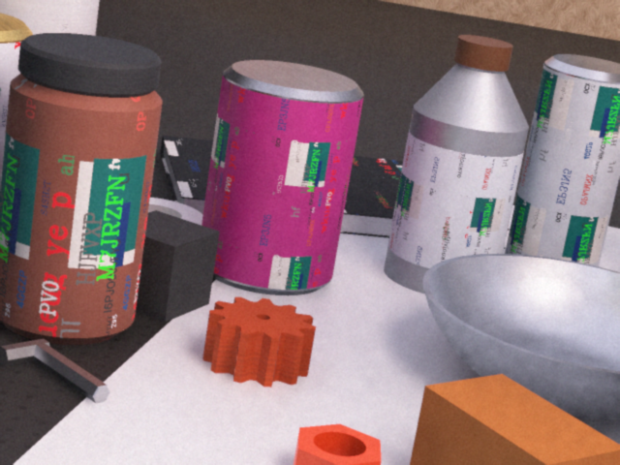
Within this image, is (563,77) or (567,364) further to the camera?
(563,77)

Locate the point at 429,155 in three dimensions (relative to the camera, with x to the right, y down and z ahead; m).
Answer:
(0.064, -0.041, 0.779)

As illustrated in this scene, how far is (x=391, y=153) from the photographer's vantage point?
1.093m

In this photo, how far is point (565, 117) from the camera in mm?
777

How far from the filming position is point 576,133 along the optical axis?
0.776m

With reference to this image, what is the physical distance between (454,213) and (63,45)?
0.807 ft

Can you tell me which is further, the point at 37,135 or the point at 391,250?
the point at 391,250

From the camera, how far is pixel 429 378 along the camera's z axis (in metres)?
0.682

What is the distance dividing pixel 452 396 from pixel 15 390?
0.182 meters

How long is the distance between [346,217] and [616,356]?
8.30 inches

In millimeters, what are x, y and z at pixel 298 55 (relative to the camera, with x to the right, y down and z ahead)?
(-11, -172, 1412)

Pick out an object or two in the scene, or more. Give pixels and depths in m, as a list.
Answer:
- hex key (55,366): 0.616 m
- gear (259,341): 0.641 m

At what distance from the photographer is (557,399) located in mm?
636

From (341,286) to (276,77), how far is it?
4.81 inches

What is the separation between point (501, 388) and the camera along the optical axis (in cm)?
57.3

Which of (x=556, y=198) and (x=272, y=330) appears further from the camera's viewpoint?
(x=556, y=198)

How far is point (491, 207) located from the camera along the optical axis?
30.84 inches

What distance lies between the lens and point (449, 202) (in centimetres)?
77.9
